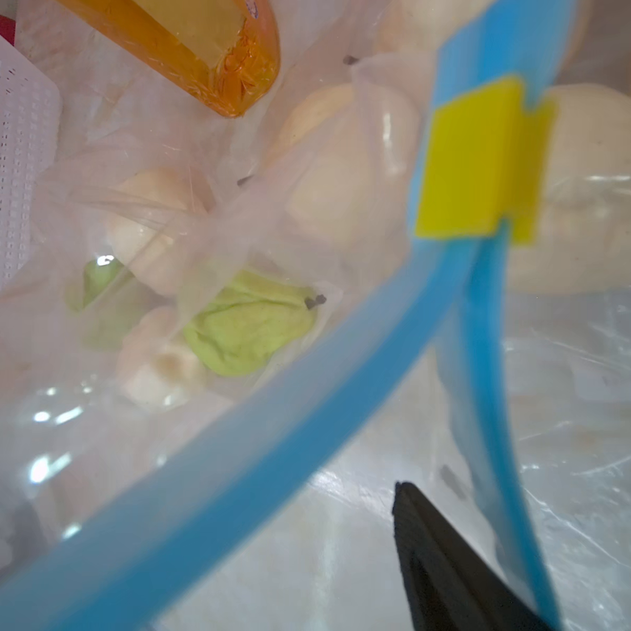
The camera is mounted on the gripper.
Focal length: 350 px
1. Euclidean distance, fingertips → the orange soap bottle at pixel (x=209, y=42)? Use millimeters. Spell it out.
Two hundred thirty-nine millimetres
